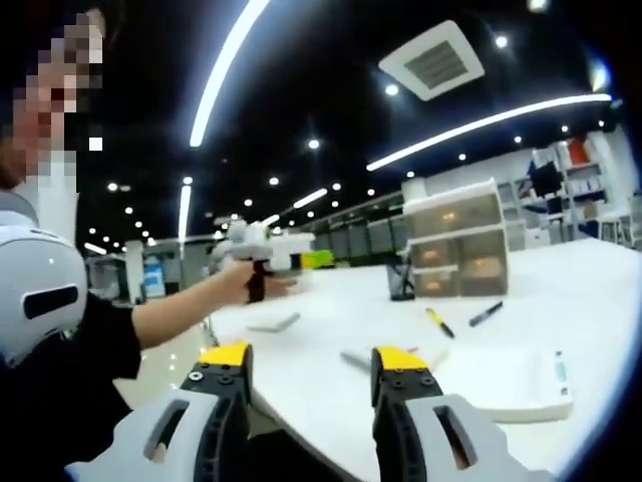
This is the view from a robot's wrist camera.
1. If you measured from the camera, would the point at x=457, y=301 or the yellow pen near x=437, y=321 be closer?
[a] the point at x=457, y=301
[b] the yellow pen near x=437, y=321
b
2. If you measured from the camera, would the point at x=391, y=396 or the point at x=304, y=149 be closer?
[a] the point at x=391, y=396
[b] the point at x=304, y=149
a
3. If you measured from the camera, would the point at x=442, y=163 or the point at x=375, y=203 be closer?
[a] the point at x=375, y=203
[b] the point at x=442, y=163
b
